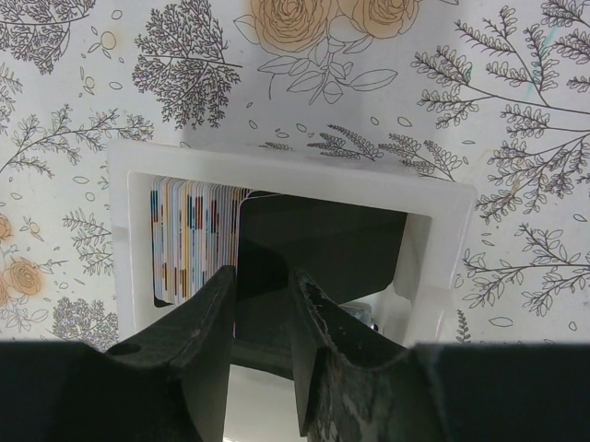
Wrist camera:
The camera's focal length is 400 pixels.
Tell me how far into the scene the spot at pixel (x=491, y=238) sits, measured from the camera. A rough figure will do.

8 in.

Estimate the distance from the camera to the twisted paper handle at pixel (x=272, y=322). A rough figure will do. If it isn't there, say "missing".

missing

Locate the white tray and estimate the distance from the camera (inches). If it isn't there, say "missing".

(x=441, y=230), 5 in

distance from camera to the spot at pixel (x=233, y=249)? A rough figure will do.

6 in.

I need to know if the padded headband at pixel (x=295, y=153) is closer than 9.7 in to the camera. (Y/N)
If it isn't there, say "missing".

missing

